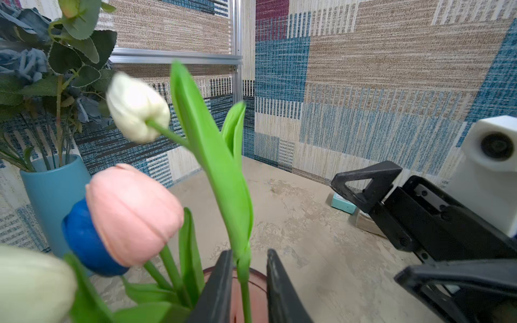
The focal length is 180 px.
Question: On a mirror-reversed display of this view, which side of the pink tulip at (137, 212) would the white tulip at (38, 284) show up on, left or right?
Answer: right

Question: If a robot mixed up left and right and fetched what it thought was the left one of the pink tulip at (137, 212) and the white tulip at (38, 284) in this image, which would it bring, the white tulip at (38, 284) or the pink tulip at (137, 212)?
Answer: the pink tulip

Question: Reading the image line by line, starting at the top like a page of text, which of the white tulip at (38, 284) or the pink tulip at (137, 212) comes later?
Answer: the white tulip

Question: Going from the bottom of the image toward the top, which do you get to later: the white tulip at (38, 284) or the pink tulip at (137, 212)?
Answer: the pink tulip

